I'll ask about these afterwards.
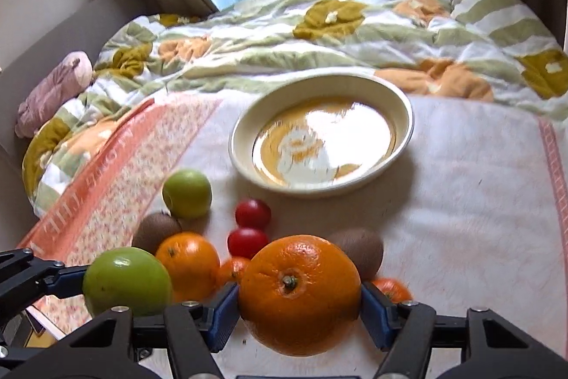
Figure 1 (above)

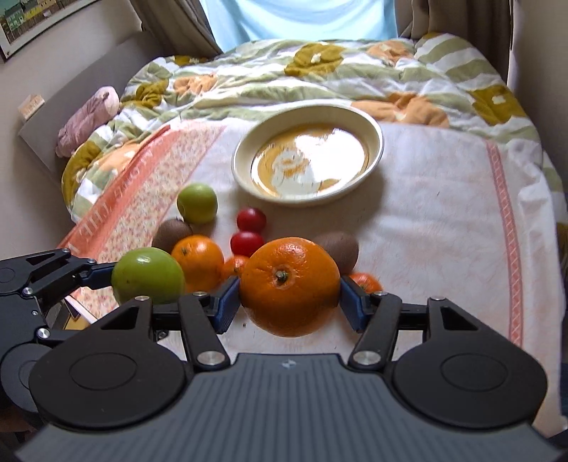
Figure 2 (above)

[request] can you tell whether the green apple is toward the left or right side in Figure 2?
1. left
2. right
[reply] 1. left
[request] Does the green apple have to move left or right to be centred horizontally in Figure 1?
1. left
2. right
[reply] 2. right
